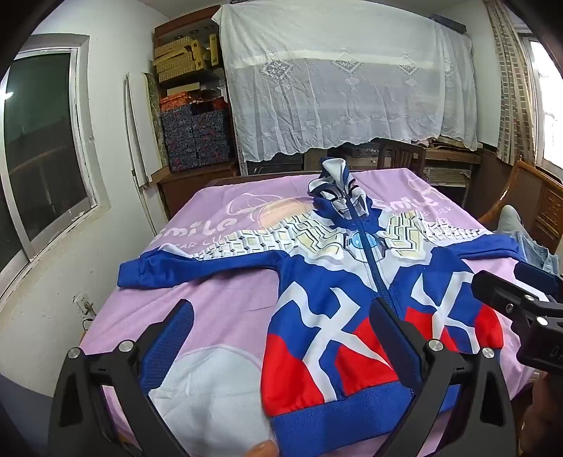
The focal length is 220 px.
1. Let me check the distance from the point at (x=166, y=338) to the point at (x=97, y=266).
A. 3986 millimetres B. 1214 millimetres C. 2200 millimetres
B
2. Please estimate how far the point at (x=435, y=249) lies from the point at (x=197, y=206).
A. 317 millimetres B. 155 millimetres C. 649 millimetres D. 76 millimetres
C
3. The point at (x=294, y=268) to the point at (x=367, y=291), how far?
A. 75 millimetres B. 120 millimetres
B
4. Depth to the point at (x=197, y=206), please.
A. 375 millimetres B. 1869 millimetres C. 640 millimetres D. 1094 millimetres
C
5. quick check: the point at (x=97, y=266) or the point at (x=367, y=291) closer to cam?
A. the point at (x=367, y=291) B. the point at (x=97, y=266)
A
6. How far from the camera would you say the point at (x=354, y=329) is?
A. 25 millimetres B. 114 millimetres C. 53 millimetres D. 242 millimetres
D
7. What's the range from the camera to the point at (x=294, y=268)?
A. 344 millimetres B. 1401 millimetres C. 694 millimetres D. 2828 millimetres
A
